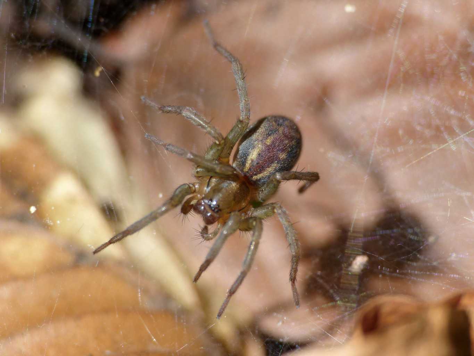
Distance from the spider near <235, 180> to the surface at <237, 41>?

0.5 inches

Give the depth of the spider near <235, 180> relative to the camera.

1.4 inches

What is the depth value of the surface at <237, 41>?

1.7 inches

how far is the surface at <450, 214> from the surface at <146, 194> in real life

0.8 inches

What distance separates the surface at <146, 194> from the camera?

1.6 inches

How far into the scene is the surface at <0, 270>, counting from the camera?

1.3 inches

